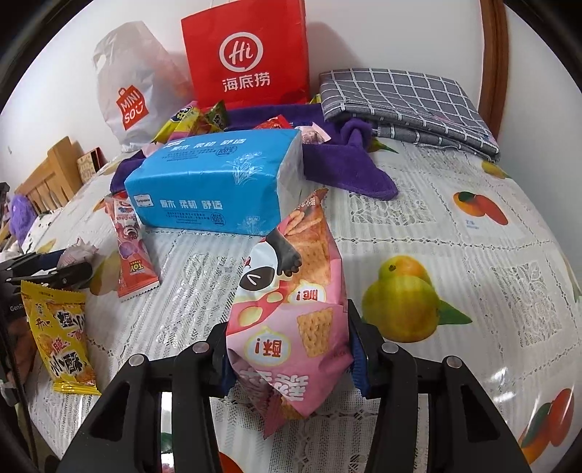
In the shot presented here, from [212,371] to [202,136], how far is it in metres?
0.204

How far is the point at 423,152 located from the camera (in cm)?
27.6

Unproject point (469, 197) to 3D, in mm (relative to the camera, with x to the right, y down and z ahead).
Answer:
(201, -59, 198)

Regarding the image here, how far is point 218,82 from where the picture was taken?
1.074 feet

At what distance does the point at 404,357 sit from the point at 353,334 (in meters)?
0.023

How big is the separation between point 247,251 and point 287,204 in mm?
46

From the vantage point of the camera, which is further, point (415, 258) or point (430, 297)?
point (415, 258)

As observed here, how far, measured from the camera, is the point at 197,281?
0.146m

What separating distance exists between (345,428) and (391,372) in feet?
0.163

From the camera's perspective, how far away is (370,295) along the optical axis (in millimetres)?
131

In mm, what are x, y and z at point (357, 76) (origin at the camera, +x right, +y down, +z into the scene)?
(127, -355, 354)

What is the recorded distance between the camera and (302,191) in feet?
0.690

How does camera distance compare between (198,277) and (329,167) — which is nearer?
(198,277)

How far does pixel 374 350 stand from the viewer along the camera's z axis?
0.241ft

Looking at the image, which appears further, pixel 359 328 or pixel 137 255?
pixel 137 255

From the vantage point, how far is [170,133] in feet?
0.831

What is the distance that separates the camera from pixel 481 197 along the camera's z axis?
197 mm

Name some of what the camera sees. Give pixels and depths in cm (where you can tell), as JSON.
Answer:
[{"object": "pink cracker bag", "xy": [291, 317], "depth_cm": 7.7}, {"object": "blue tissue pack", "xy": [215, 186], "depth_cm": 14.6}, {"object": "grey checked cloth", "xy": [407, 106], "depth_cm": 29.4}, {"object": "yellow snack bag", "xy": [62, 338]}]
